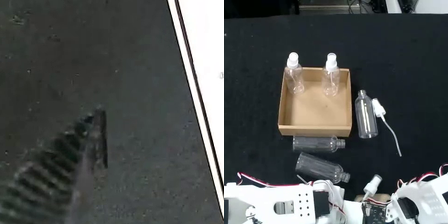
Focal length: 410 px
1. Tell me: the surface at column 85, row 97 or the surface at column 115, row 209, which is nearer the camera?
The surface at column 85, row 97, it seems.
2. Report the depth value at the surface at column 191, row 63.
Roughly 0.189 meters.
3. what is distance of the surface at column 212, row 120 to the camera
Roughly 0.201 meters from the viewpoint.
4. What's the z-distance of the surface at column 98, row 43 from the camera?
0.186 meters or so.
